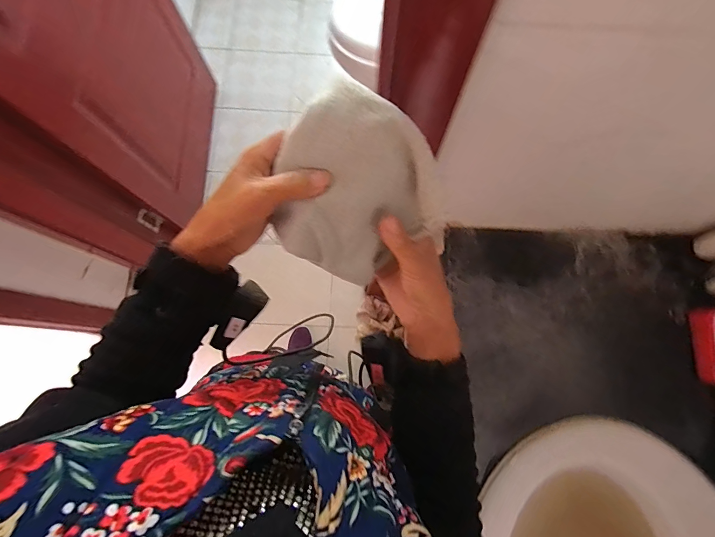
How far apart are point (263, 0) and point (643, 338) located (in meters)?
1.884

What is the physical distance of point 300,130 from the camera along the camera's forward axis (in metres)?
0.300

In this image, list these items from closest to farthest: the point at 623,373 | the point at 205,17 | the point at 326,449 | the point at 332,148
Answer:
the point at 326,449 < the point at 332,148 < the point at 623,373 < the point at 205,17

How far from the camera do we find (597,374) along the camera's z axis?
25.65 inches

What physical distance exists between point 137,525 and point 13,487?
5.6 centimetres

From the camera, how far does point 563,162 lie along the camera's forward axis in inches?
27.37

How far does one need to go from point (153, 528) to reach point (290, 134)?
0.868 feet

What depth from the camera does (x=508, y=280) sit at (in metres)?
0.673

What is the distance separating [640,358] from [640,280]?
0.454 feet

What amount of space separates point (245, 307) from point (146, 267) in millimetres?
91

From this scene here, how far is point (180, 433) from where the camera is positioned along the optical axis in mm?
233

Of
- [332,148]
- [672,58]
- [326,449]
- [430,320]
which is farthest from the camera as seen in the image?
[672,58]

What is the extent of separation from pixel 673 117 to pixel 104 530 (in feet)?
2.760

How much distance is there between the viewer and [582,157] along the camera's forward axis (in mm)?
681

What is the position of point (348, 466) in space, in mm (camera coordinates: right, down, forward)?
(-6, 126, 241)

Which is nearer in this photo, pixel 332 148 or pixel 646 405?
pixel 332 148

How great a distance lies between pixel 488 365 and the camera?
2.093 feet

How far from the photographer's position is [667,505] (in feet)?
1.988

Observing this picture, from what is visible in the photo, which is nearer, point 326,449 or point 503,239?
point 326,449

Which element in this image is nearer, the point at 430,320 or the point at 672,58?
the point at 430,320

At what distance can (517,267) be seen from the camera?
0.673 metres

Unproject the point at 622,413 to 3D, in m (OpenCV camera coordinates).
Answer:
(0.468, 0.256, 0.665)

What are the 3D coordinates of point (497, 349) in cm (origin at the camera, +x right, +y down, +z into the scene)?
(23.9, 13.8, 64.5)
